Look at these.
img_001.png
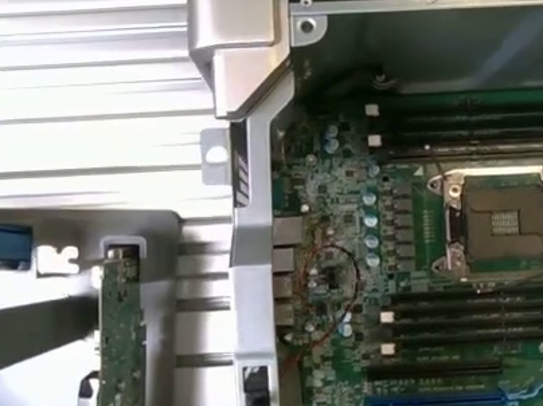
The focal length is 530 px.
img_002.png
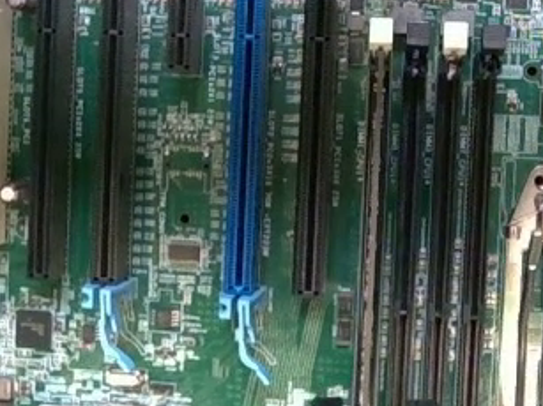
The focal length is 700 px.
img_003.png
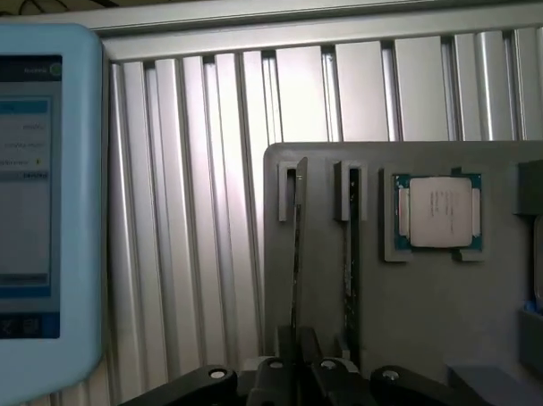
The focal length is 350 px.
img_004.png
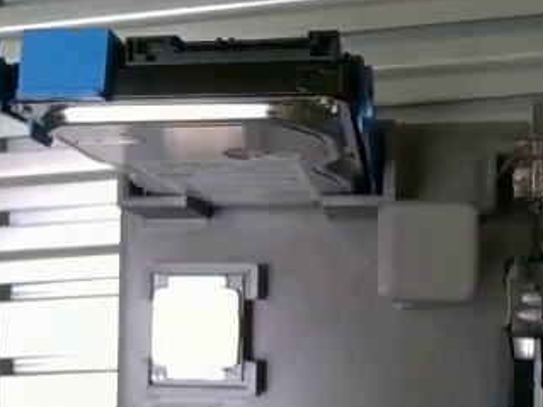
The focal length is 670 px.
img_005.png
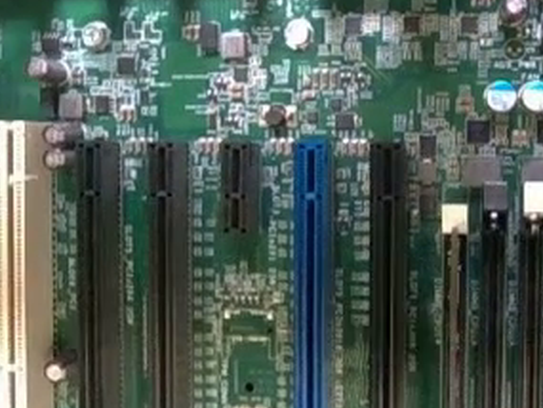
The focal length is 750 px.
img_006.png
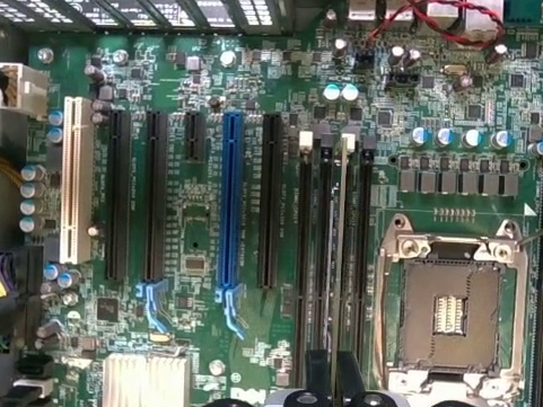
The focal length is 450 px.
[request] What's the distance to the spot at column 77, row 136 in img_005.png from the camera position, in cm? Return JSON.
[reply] {"value_cm": 22.2}
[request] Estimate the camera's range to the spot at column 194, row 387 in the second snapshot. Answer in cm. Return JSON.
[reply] {"value_cm": 22.3}
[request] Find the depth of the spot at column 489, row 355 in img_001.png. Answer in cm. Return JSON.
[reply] {"value_cm": 34.1}
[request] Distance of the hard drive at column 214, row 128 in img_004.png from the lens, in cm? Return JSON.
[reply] {"value_cm": 20.6}
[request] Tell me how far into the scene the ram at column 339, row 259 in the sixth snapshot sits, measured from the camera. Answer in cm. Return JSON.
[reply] {"value_cm": 23.0}
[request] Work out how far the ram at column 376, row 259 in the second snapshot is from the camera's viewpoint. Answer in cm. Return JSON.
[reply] {"value_cm": 20.9}
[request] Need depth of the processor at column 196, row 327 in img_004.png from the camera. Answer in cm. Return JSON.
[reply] {"value_cm": 32.4}
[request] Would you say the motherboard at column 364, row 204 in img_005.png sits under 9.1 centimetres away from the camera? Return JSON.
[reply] {"value": false}
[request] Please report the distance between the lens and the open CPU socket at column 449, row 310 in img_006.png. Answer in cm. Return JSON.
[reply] {"value_cm": 22.7}
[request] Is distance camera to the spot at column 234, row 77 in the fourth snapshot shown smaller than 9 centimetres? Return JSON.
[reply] {"value": false}
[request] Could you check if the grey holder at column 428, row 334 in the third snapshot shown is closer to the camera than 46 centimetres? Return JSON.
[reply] {"value": true}
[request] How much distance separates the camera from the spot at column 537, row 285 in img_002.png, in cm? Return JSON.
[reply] {"value_cm": 20.3}
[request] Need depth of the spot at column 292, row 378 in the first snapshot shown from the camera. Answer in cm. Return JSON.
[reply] {"value_cm": 32.3}
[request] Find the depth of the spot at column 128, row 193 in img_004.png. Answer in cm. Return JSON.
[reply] {"value_cm": 31.6}
